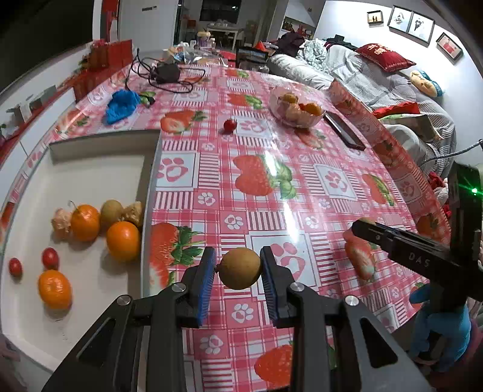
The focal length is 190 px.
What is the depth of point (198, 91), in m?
0.371
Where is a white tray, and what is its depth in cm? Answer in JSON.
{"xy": [94, 169], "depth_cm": 19.5}
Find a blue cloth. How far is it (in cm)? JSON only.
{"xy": [124, 101], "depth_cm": 28.1}
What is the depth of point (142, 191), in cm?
19.2
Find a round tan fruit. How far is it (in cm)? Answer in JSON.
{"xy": [238, 270], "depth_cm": 10.0}
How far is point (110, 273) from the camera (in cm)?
13.4
